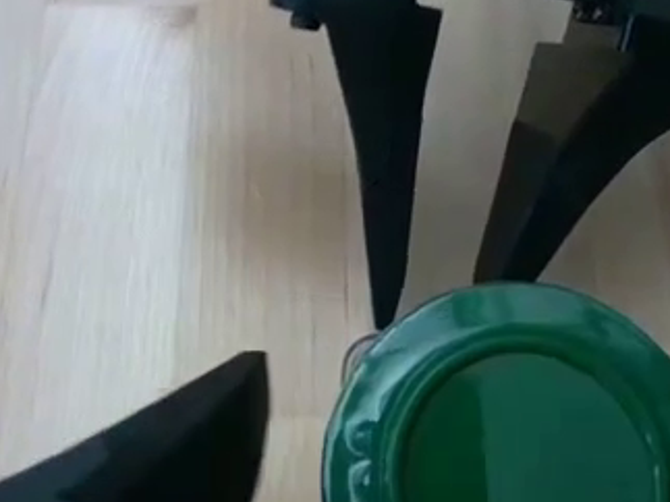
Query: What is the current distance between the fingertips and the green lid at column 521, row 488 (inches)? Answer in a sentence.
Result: The Euclidean distance from the gripper fingertips to the green lid at column 521, row 488 is 1.5in.
